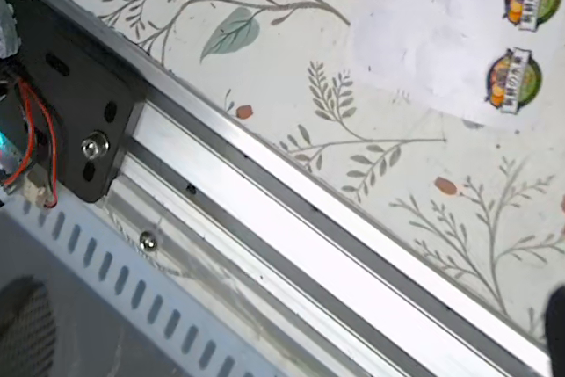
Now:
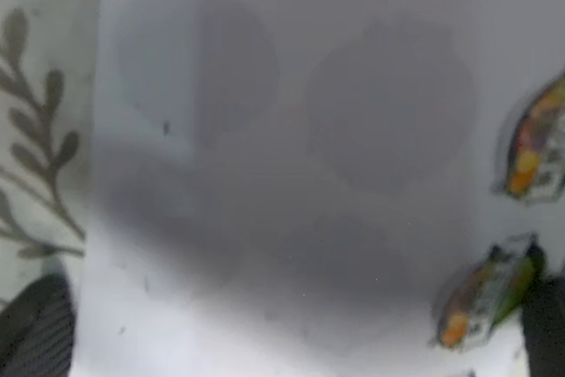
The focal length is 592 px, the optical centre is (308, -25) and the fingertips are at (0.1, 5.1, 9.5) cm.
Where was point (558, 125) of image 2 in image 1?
out of view
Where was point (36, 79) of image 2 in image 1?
out of view
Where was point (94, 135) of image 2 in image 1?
out of view
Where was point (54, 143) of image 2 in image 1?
out of view
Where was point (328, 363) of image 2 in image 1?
[456, 28]
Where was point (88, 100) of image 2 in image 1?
out of view
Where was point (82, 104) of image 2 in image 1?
out of view
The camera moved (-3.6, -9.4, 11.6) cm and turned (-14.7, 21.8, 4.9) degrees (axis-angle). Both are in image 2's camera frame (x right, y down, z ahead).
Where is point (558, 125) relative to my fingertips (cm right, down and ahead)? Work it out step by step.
Same point in image 1: out of view, so can't triangulate
Estimated depth ~ 7.5 cm
Right of the camera = (x - centre x) * depth / focal length = (558 - 308) * 7.5 / 592 = 3.2 cm
Down from the camera = (y - centre y) * depth / focal length = (125 - (-25)) * 7.5 / 592 = 1.9 cm
From the fingertips = (right, down, depth) - fingertips = (3.2, 1.9, 7.5) - (0.1, 5.1, 9.5) = (3.1, -3.2, -2.0) cm
Between the fingers? no
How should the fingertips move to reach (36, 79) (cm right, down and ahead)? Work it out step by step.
Same point in image 1: out of view, so can't triangulate
Estimated depth ~ 7.7 cm
Right of the camera = (x - centre x) * depth / focal length = (36 - 308) * 7.7 / 592 = -3.5 cm
Down from the camera = (y - centre y) * depth / focal length = (79 - (-25)) * 7.7 / 592 = 1.4 cm
From the fingertips = (right, down, depth) - fingertips = (-3.5, 1.4, 7.7) - (0.1, 5.1, 9.5) = (-3.6, -3.7, -1.8) cm
Between the fingers? no
